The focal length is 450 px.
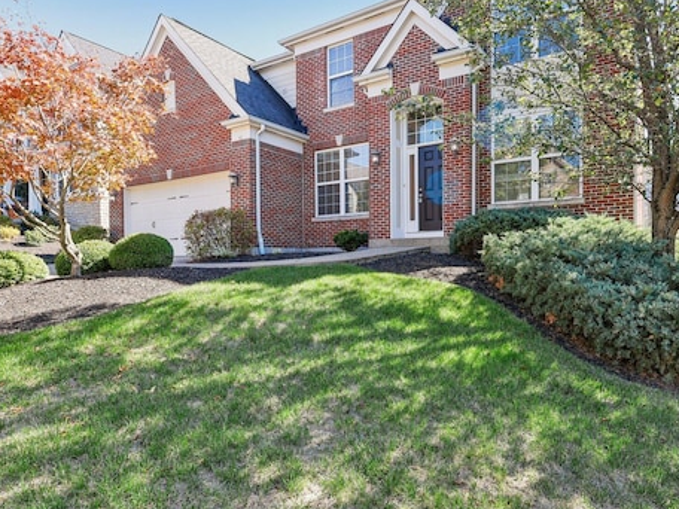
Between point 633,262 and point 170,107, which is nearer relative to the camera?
point 633,262

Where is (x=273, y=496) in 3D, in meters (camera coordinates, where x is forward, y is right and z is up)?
(2.58, -0.37, -1.39)

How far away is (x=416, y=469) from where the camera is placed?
2.78m

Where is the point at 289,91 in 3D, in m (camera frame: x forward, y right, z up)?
(15.94, -1.68, 5.68)

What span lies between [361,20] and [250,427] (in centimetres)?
1341

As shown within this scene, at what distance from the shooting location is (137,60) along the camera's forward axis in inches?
345

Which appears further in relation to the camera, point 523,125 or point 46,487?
point 523,125

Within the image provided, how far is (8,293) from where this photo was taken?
7.19m

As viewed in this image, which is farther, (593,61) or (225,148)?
(225,148)

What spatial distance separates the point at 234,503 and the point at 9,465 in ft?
4.85

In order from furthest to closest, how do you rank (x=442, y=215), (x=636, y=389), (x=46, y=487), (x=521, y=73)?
1. (x=442, y=215)
2. (x=521, y=73)
3. (x=636, y=389)
4. (x=46, y=487)

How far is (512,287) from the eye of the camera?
577 cm

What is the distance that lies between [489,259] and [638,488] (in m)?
4.07

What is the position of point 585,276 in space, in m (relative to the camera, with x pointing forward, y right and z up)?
(5.01, 2.90, -0.25)

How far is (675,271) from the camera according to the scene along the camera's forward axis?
5.01m

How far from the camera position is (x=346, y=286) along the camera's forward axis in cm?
614

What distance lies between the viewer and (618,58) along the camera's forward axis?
5.66m

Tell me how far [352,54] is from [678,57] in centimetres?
1063

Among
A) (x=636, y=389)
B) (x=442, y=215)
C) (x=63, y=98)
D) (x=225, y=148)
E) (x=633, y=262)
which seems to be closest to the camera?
(x=636, y=389)

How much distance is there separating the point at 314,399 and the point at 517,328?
270 centimetres

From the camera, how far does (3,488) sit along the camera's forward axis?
8.85ft

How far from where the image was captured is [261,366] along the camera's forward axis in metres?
4.14

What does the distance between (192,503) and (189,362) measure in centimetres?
192
